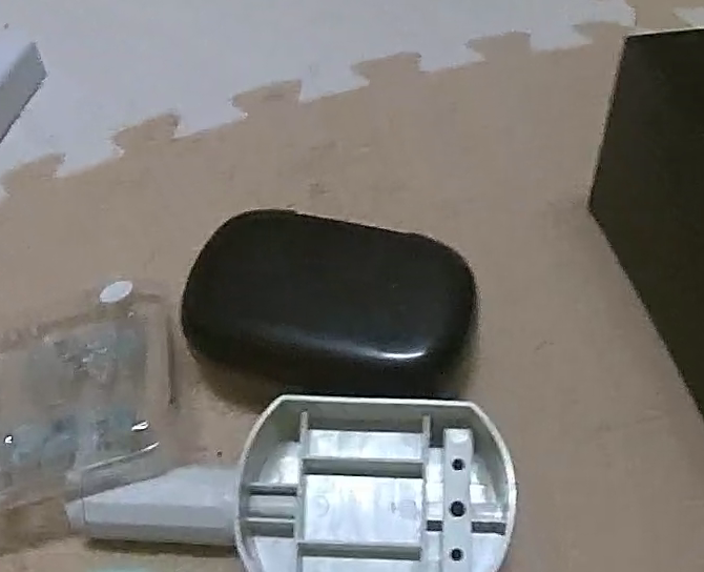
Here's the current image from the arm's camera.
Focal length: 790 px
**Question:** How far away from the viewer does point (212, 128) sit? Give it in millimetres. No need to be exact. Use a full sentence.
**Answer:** From where the picture was taken, point (212, 128) is about 283 millimetres away.

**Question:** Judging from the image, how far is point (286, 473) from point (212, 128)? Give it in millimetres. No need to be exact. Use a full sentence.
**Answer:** The 3D distance between point (286, 473) and point (212, 128) comes to 147 millimetres.

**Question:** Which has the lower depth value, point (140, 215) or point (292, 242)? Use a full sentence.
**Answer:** In the depth comparison of point (140, 215) and point (292, 242), the closer one is point (292, 242).

